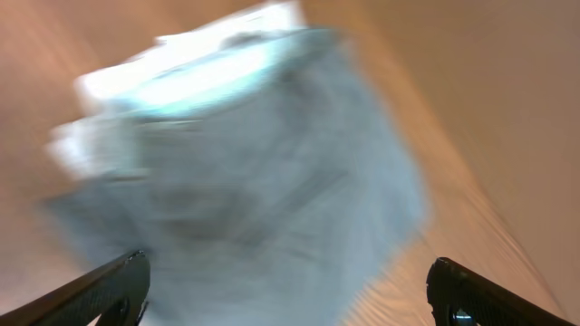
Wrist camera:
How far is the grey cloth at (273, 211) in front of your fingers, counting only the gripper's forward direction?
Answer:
approximately 196 millimeters
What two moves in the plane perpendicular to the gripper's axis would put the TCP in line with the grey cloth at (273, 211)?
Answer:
left by 19 millimeters / down by 116 millimeters
